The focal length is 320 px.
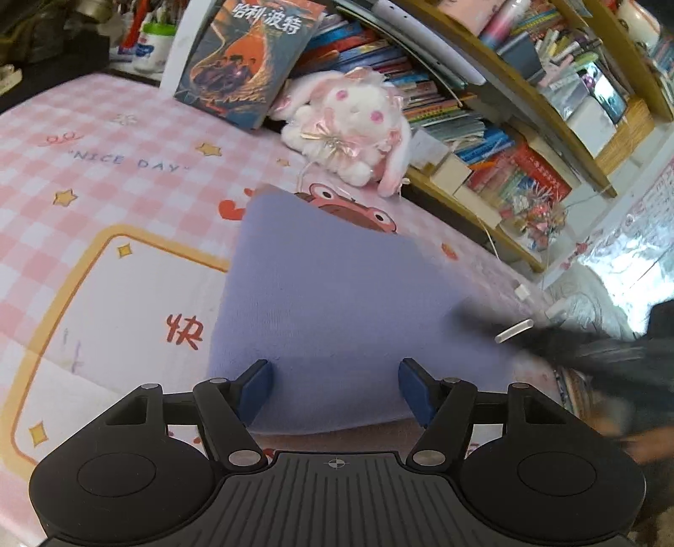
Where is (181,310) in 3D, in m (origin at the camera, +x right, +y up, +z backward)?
(-0.109, -0.014, -0.200)

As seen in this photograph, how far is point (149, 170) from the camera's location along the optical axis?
0.266m

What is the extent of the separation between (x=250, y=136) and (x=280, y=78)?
99 mm

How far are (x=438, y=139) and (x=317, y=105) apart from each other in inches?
10.23

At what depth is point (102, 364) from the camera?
147mm

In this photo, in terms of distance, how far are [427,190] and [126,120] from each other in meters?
0.516

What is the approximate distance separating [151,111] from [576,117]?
2.352ft

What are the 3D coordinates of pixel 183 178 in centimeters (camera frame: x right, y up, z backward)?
(-16.1, 11.7, -28.5)

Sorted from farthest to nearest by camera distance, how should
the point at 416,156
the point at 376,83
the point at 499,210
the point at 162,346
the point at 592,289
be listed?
the point at 592,289 > the point at 499,210 > the point at 416,156 > the point at 376,83 > the point at 162,346

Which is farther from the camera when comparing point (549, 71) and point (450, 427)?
point (549, 71)

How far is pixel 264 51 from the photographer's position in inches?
13.66

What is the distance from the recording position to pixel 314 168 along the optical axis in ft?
1.436

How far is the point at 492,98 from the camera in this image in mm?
533

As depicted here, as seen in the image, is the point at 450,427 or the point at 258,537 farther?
the point at 450,427

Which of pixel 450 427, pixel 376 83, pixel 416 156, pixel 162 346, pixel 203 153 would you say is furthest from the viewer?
pixel 416 156

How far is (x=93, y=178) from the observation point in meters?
0.220

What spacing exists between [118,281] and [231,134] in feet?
0.991

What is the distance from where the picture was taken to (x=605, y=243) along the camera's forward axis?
2.946 feet

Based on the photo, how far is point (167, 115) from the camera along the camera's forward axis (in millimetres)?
350

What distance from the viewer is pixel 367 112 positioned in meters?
0.384

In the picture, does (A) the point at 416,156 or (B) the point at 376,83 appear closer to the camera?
(B) the point at 376,83

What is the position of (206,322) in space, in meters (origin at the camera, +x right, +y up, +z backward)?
(-0.092, -0.023, -0.206)

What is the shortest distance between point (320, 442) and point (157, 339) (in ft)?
0.405
